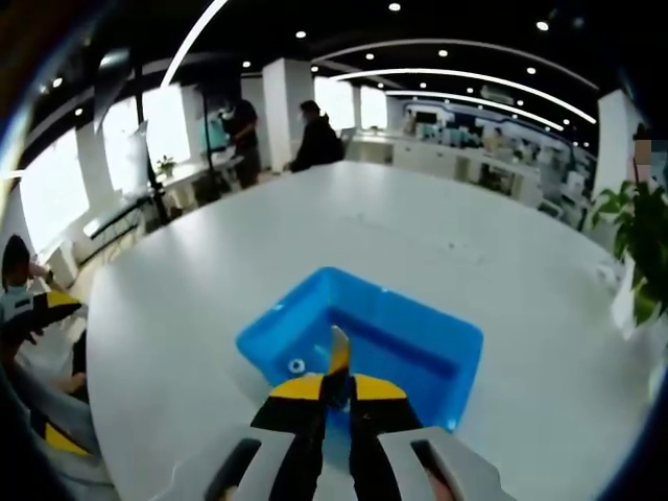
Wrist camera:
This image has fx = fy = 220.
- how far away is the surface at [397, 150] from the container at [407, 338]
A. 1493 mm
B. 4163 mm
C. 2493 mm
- C.
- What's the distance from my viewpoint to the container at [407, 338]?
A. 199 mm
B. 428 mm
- A.
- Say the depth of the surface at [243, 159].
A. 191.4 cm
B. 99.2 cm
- A.
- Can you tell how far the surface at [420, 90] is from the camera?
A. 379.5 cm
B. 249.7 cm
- A.
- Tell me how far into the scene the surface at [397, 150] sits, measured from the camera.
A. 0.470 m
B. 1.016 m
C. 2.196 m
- C.
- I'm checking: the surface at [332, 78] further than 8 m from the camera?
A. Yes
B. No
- B.
